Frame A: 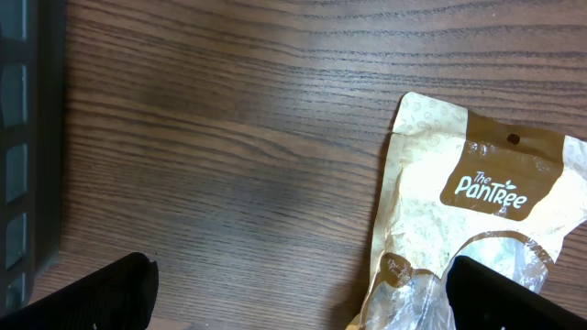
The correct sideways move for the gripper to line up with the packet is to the right.
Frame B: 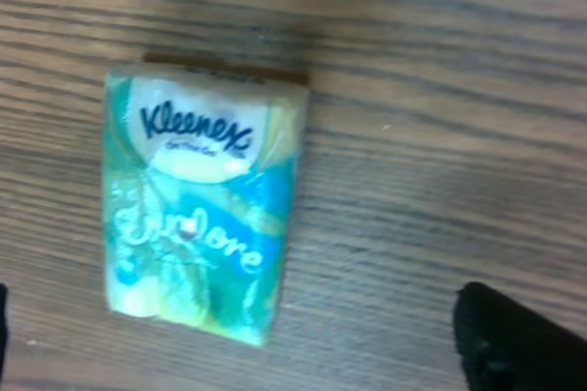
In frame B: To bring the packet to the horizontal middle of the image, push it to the right.
